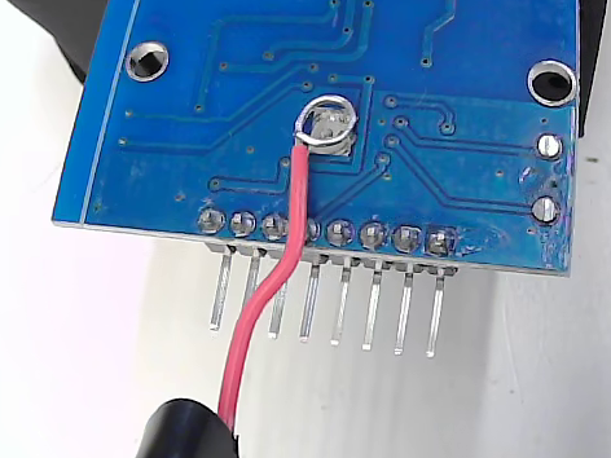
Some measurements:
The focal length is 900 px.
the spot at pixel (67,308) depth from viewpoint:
0.233 m
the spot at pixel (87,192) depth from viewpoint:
0.150 m
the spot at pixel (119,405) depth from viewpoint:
0.221 m
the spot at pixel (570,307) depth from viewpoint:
0.205 m
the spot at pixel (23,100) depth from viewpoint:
0.259 m
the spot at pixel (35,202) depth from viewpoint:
0.246 m
